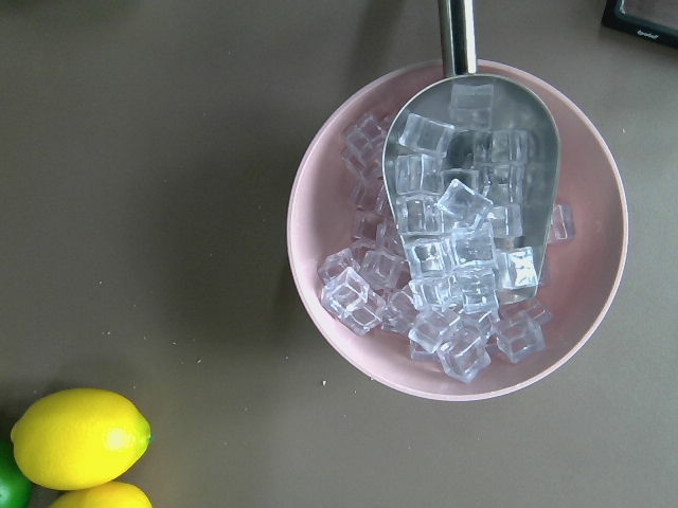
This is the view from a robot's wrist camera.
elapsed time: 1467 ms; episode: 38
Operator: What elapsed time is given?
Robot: The elapsed time given is 1467 ms.
Operator: What depth would a depth sensor at the camera report for the spot at column 578, row 382?
Robot: 38.3 cm
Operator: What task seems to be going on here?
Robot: Clear ice cubes seem to be getting scooped from a container.
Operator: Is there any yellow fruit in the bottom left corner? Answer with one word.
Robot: Yes
Operator: What's the range from the camera to the spot at column 398, row 334?
Robot: 33.3 cm
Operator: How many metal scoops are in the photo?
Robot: There is one metal scoop.
Operator: Is the ice bowl at column 305, row 212 further back in the scene than the spot at column 18, row 349? Reply YES or NO.
Robot: NO
